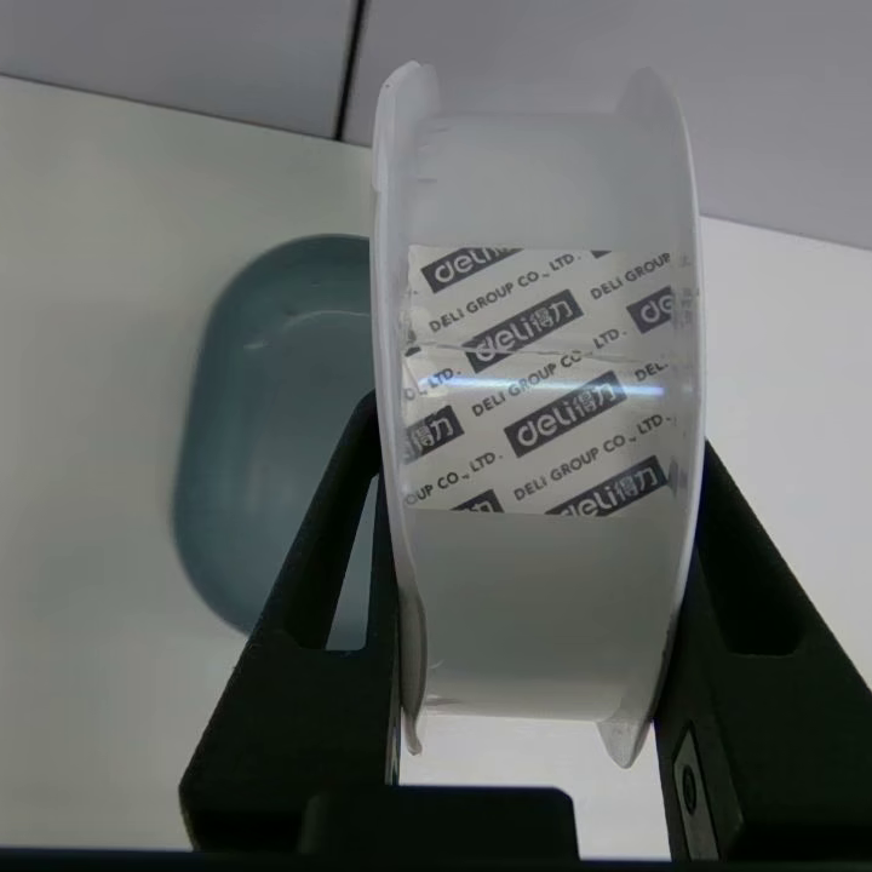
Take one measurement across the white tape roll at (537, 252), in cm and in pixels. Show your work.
Actual span ≈ 3.2 cm
Edges: (379, 414), (700, 414)
Apparent span = 700 − 379 = 321 px
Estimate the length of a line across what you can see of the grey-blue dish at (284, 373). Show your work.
Actual span ≈ 12.5 cm
Edges: (184, 565), (348, 237)
Apparent span = √((348 − 184)² + (565 − 237)²) = 367 px
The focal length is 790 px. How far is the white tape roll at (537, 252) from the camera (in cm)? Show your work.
Distance from the camera = focal length × actual span / apparent span = 790 × 3.2 / 321 = 7.9 cm
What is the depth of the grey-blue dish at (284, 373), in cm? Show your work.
Distance from the camera = focal length × actual span / apparent span = 790 × 12.5 / 367 = 26.9 cm
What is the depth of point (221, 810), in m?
0.063
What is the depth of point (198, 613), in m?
0.260
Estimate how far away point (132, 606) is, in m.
0.256
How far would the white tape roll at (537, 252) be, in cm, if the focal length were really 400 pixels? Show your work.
Distance from the camera = focal length × actual span / apparent span = 400 × 3.2 / 321 = 4.0 cm
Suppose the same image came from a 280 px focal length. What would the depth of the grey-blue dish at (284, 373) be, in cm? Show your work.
Distance from the camera = focal length × actual span / apparent span = 280 × 12.5 / 367 = 9.5 cm
